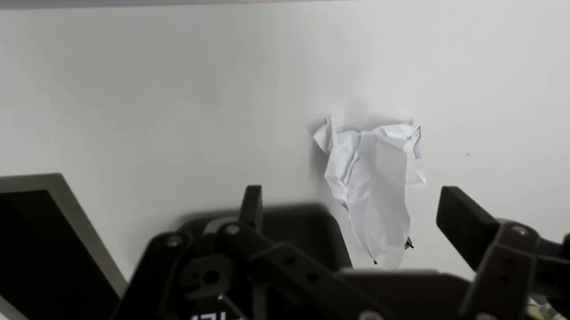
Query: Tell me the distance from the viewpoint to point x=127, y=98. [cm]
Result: 23.8 centimetres
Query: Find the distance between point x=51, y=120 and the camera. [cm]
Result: 24.3 centimetres
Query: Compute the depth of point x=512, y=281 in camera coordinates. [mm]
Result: 83 millimetres
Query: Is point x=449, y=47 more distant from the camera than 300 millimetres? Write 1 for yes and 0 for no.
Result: 0
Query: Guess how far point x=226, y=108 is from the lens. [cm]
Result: 25.3 centimetres
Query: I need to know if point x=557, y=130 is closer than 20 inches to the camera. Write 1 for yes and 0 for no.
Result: 1
